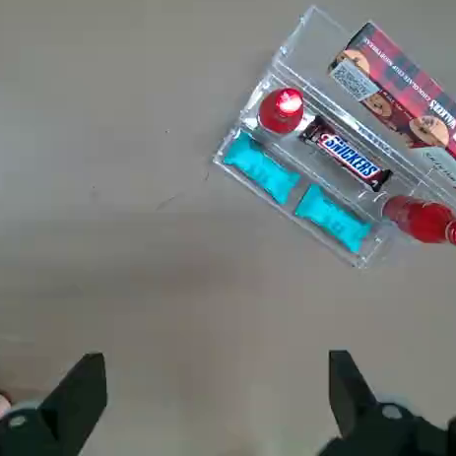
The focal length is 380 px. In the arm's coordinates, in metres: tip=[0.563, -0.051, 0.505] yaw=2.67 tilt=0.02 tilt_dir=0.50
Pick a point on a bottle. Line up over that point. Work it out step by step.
Bottle: at (429, 222)
Going straight down, the gripper lands at: (241, 214)
Error right in the image ≈ 0.225 m
Error up in the image ≈ 0.012 m, after correcting for the viewing angle (in raw pixels, the point is below the landing spot)
Image right, in the arm's axes = (cos(yaw), sin(yaw)) = (cos(2.67), sin(2.67)) = (-0.891, 0.454)
Image up, in the arm's axes = (-sin(yaw), cos(yaw)) = (-0.454, -0.891)
Move = error right × image right + error up × image up = 0.225 × (-0.891, 0.454) + 0.012 × (-0.454, -0.891) = (-0.206, 0.091) m
Target = tip + move = (0.563, -0.051) + (-0.206, 0.091) = (0.357, 0.040) m
Distance to move = √((-0.206)² + 0.091²) = 0.225 m
Already lined up (within 0.02 m)? 0.225 ≥ 0.02, so no
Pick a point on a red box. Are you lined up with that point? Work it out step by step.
Red box: at (372, 67)
Going straight down, the gripper lands at: (241, 214)
Error right in the image ≈ 0.143 m
Error up in the image ≈ 0.180 m
Image right, in the arm's axes = (cos(yaw), sin(yaw)) = (cos(2.67), sin(2.67)) = (-0.891, 0.454)
Image up, in the arm's axes = (-sin(yaw), cos(yaw)) = (-0.454, -0.891)
Move = error right × image right + error up × image up = 0.143 × (-0.891, 0.454) + 0.180 × (-0.454, -0.891) = (-0.209, -0.095) m
Target = tip + move = (0.563, -0.051) + (-0.209, -0.095) = (0.354, -0.146) m
Distance to move = √((-0.209)² + (-0.095)²) = 0.230 m
Lined up (within 0.02 m)? 0.230 ≥ 0.02, so no
